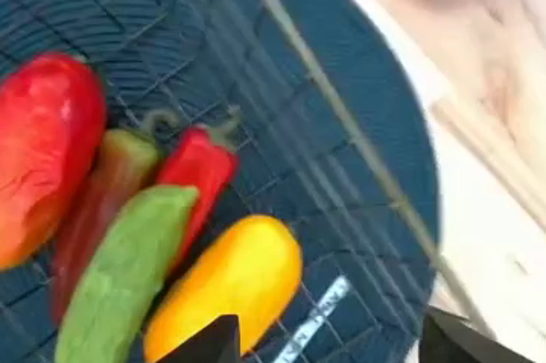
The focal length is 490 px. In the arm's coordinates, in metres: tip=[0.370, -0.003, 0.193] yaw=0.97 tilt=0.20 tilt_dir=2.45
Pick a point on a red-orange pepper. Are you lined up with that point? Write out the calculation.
Red-orange pepper: at (23, 157)
Going straight down, the gripper lands at: (296, 233)
Gap right in the image ≈ -0.130 m
Gap up in the image ≈ 0.043 m
Image right, in the arm's axes = (cos(yaw), sin(yaw)) = (cos(0.97), sin(0.97)) = (0.565, 0.825)
Image up, in the arm's axes = (-sin(yaw), cos(yaw)) = (-0.825, 0.565)
Move = gap right × image right + gap up × image up = -0.130 × (0.565, 0.825) + 0.043 × (-0.825, 0.565) = (-0.109, -0.083) m
New position = tip + move = (0.370, -0.003) + (-0.109, -0.083) = (0.261, -0.086) m
Length of the move = √((-0.109)² + (-0.083)²) = 0.137 m
Lined up (within 0.02 m)? 0.137 ≥ 0.02, so no
